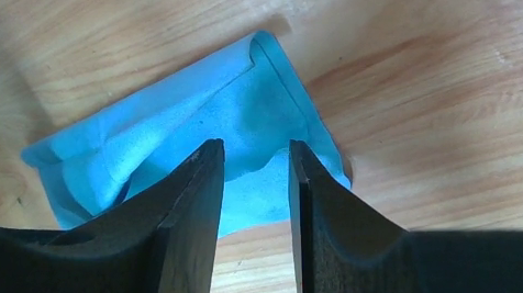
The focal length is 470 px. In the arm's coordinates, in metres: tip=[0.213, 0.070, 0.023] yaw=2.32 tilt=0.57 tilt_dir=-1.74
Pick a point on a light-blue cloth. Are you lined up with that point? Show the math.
Light-blue cloth: pixel (234, 99)
Going straight down, the gripper lands at: (264, 142)
Offset right in the image ~ -0.009 m
Offset up in the image ~ 0.014 m
Image right, in the arm's axes = (cos(yaw), sin(yaw)) = (cos(2.32), sin(2.32)) = (-0.681, 0.732)
Image up, in the arm's axes = (-sin(yaw), cos(yaw)) = (-0.732, -0.681)
Move = offset right * image right + offset up * image up = -0.009 * (-0.681, 0.732) + 0.014 * (-0.732, -0.681) = (-0.004, -0.016) m
New position = tip + move = (0.213, 0.070) + (-0.004, -0.016) = (0.209, 0.054) m
Distance to move = sqrt((-0.004)**2 + (-0.016)**2) = 0.016 m
Lined up (within 0.02 m)? 0.016 < 0.02, so yes
